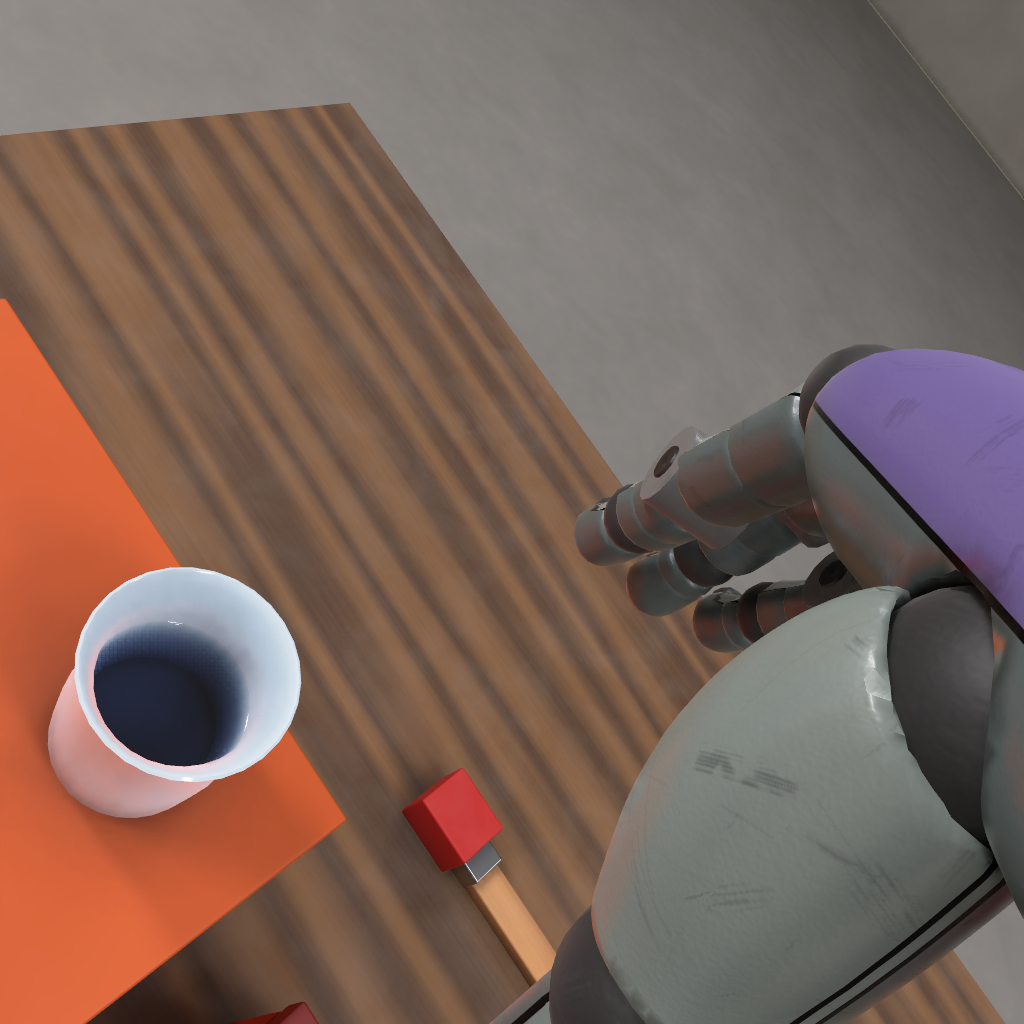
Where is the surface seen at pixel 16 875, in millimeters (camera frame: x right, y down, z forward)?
(-198, 145, 389)

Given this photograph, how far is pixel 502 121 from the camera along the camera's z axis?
2.753 metres

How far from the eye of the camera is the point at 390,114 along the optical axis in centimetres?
248.7

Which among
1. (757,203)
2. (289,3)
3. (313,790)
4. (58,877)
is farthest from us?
(757,203)

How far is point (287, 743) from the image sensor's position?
476 mm

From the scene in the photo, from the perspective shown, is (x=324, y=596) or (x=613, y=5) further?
(x=613, y=5)

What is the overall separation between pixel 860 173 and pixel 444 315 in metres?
3.584

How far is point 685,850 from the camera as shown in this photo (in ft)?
0.279

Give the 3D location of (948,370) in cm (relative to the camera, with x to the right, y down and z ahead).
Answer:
(4.7, -1.5, 10.5)

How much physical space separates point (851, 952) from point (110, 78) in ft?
7.631

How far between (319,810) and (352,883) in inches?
9.79

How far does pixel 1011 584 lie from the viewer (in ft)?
0.246

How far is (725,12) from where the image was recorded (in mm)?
4039

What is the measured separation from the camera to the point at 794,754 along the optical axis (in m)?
0.079

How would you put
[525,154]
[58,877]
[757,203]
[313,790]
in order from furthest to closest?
[757,203] > [525,154] > [313,790] > [58,877]

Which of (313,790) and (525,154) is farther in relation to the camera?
(525,154)

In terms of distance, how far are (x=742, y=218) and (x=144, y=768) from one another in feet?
10.661

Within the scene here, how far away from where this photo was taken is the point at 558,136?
9.445ft

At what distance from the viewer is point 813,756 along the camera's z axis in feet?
0.257

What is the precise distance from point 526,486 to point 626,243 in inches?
79.59

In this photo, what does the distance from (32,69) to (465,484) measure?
1597 mm

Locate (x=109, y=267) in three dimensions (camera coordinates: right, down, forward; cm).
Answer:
(-33.6, -20.4, 81.4)

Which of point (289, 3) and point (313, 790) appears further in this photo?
point (289, 3)
